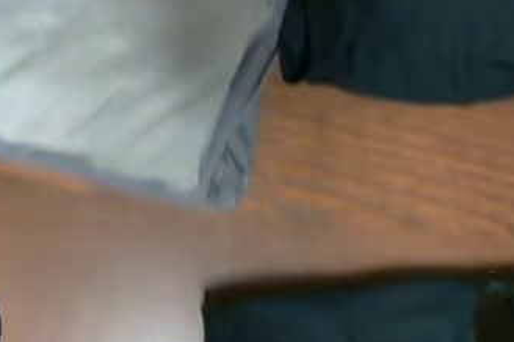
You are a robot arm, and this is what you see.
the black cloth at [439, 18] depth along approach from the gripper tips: 32.0 cm
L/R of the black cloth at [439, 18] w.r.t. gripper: right
